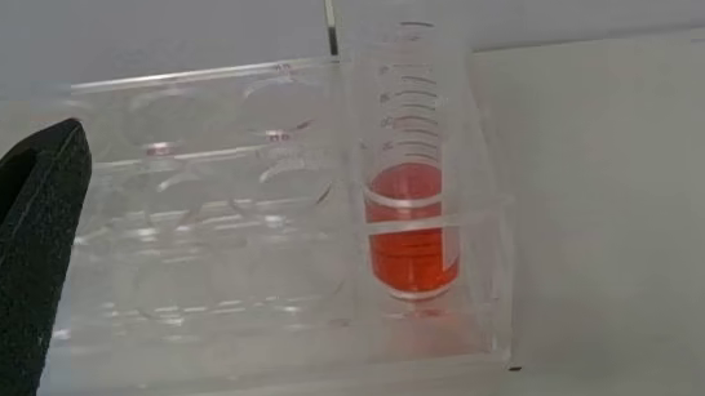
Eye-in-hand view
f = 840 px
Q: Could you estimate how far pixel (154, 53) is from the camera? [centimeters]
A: It's roughly 39.8 cm from the lens.
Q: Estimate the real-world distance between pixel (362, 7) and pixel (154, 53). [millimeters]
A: approx 103 mm
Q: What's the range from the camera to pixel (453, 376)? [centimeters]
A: About 27.9 cm.
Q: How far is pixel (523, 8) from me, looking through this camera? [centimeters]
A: It's roughly 39.2 cm from the lens.
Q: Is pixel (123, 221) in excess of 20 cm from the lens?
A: Yes.
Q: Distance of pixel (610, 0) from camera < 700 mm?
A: Yes.
